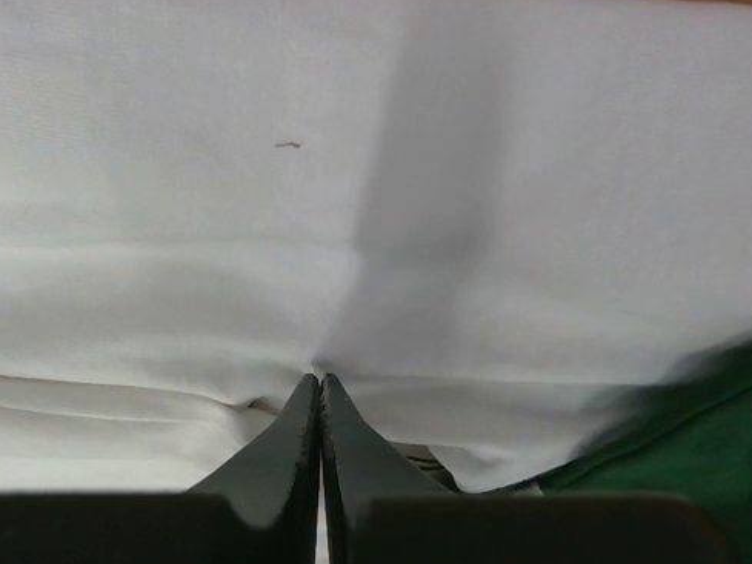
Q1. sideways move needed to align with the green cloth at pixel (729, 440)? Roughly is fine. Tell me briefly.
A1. Maybe 10 cm right.

